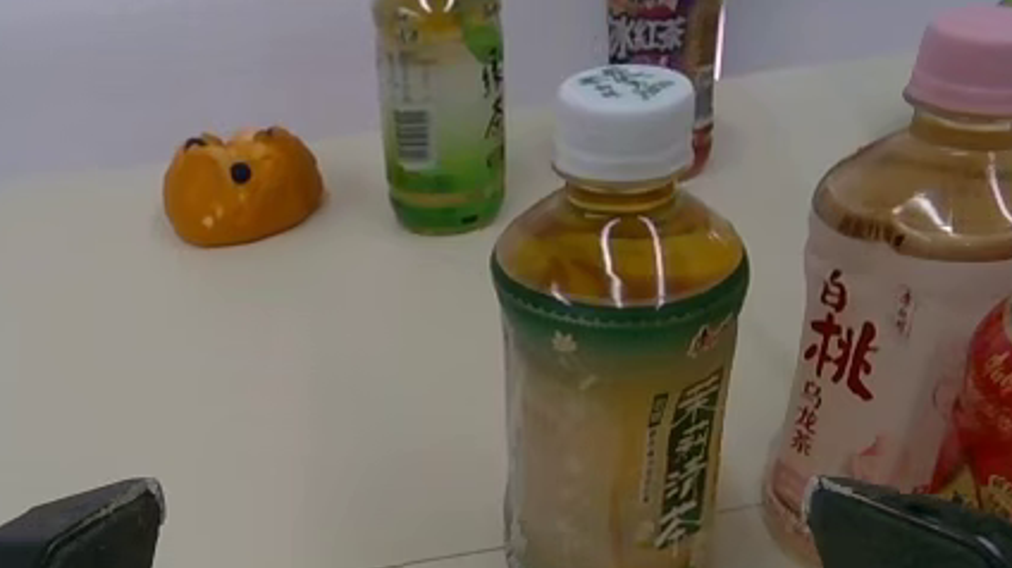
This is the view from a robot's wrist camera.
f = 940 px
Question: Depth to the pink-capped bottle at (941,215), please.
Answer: 0.214 meters

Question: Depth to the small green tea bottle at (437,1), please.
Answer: 0.434 meters

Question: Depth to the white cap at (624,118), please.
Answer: 0.195 meters

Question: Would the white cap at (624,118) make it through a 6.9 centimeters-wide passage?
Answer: Yes

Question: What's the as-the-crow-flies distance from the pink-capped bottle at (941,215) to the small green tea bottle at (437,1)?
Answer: 0.286 meters

